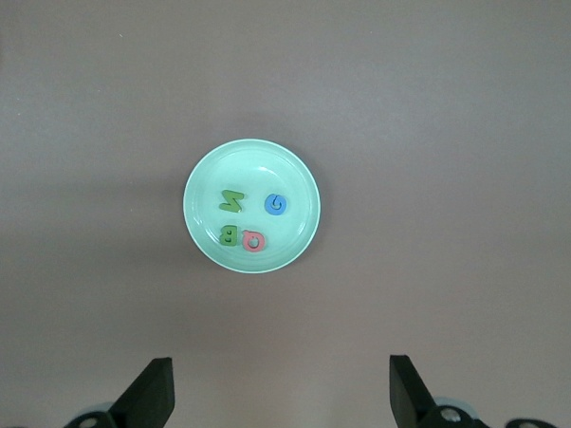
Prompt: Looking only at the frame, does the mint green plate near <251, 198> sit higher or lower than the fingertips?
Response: Higher.

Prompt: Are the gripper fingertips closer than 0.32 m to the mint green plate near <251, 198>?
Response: No.

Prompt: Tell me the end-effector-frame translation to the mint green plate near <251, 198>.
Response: 0.066 m left, 0.060 m up, 0.397 m forward.

